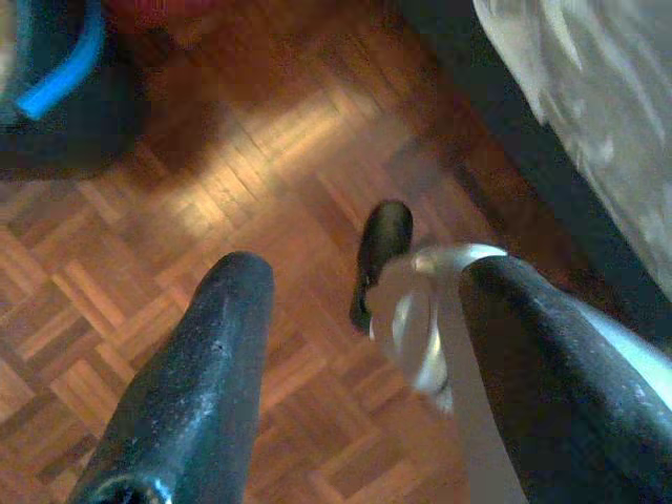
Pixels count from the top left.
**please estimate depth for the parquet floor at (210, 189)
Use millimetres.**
approx. 626 mm

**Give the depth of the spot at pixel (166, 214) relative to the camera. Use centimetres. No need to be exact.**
approx. 63 cm

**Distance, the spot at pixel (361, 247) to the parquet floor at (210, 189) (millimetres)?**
approx. 239 mm

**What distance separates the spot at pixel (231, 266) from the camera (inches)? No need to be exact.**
approx. 4 in

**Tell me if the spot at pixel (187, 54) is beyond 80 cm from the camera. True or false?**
false

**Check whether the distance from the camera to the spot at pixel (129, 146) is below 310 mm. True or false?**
false

